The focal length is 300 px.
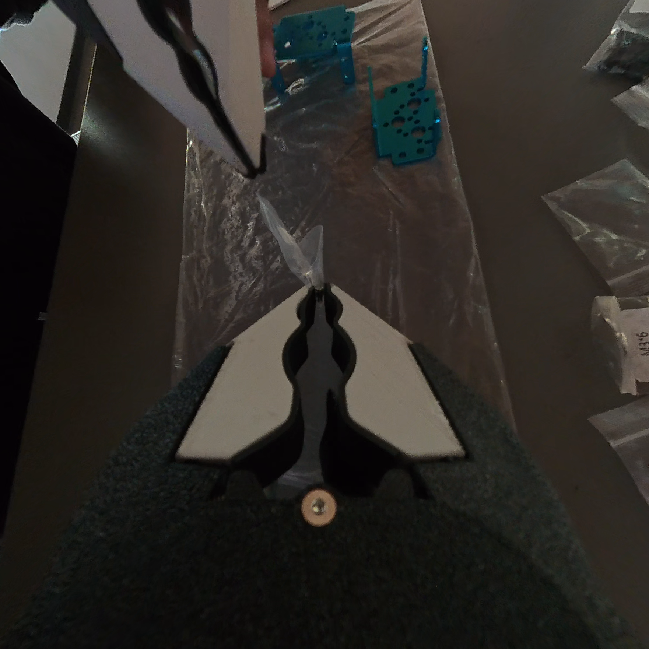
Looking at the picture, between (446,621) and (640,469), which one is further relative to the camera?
(640,469)

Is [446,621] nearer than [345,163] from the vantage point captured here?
Yes

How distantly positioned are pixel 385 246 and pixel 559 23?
16.5 centimetres

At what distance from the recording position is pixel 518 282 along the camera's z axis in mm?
143

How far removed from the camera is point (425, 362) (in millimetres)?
88

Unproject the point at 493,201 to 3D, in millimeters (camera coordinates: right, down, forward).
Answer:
(89, -65, 154)

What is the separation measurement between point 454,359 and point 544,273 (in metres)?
0.06

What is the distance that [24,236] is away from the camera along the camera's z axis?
232mm

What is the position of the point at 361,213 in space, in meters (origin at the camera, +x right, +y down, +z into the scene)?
(0.022, -0.066, 0.172)

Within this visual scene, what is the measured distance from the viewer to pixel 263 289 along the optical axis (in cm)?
17.6

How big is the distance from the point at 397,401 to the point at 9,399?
0.29 meters

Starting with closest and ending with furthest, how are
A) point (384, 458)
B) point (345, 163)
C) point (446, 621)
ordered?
point (446, 621) < point (384, 458) < point (345, 163)

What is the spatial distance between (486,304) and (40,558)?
0.28 m

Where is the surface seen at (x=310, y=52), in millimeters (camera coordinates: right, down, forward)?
(-8, -170, 180)

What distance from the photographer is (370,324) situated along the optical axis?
10.5 centimetres

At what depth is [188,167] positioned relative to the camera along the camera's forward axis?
0.21 metres

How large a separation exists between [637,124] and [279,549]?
0.23 metres

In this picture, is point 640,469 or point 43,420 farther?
point 43,420

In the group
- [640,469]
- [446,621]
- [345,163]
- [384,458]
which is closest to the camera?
[446,621]

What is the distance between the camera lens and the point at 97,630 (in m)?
0.04

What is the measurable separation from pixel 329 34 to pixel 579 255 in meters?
0.19

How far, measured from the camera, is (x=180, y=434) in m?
0.07

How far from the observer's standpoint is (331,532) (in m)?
0.05
